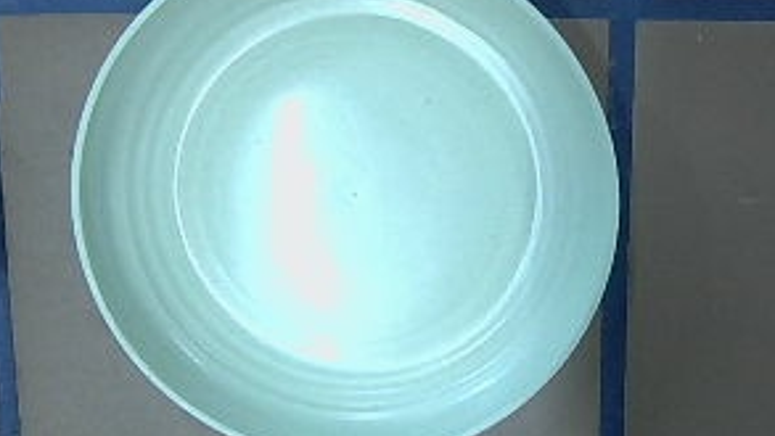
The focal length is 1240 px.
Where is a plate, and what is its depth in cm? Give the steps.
Pixel: (347, 194)
Opposite edges: (151, 4), (536, 389)
Span in the image = sqrt((536 - 151)^2 + (389 - 4)^2) = 544 px
Real span ≈ 19.5 cm
Depth = focal length * real span / span in the image = 1240 * 19.5 / 544 = 44.4 cm
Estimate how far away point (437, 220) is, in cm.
46.6
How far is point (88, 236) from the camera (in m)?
0.447
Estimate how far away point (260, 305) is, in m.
0.470
